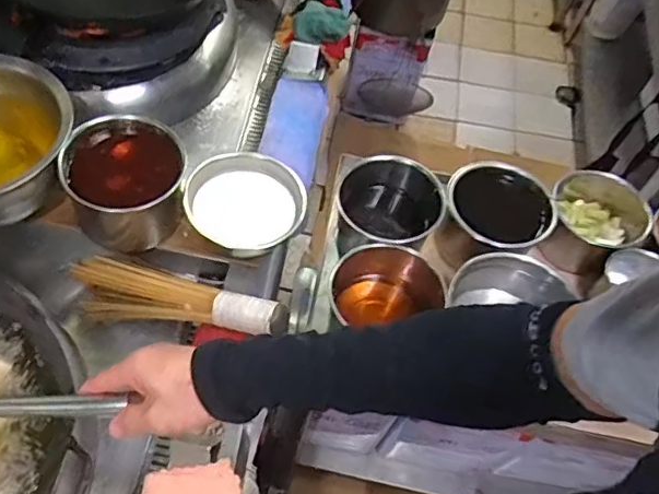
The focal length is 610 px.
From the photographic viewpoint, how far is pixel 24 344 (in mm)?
688

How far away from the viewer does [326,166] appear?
6.414ft

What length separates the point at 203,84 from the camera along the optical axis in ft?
3.683

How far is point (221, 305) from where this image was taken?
78.6 centimetres

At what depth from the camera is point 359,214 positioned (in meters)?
1.035

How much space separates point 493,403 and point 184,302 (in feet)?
1.427

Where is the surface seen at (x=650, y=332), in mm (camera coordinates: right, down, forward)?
(172, 47, 358)

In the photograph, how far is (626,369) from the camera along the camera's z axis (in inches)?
14.64

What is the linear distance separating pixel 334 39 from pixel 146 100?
34.9cm

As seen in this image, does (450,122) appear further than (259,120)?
Yes

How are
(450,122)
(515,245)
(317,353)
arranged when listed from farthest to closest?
(450,122) > (515,245) > (317,353)

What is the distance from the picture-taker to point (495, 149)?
2.092 metres

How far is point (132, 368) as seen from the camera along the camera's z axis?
507 mm

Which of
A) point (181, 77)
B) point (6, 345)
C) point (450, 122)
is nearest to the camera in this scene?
point (6, 345)

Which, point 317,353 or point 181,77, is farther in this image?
point 181,77

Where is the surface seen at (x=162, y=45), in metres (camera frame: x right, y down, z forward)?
(-0.292, -0.348, 1.042)

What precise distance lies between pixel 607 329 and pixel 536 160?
174.0cm

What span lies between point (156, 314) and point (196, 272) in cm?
12.0

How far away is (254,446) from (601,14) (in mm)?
1960

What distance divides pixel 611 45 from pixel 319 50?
57.71 inches

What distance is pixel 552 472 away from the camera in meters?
1.274

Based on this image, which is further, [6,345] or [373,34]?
[373,34]

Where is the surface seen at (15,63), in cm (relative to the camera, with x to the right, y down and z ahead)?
(-44.8, -26.1, 83.2)
